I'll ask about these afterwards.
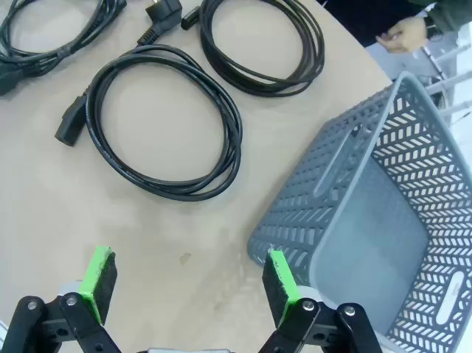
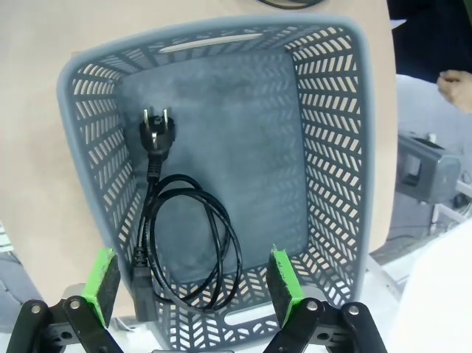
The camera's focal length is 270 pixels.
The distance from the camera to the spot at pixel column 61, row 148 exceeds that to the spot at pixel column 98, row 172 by 3 in.
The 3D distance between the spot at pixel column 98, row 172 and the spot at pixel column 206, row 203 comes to 5 in.
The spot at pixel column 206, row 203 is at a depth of 11 in.
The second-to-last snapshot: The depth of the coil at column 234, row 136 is 10 in.
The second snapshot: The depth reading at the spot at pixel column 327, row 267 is 13 in.
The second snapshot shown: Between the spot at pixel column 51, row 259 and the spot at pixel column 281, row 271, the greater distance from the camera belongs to the spot at pixel column 51, row 259.
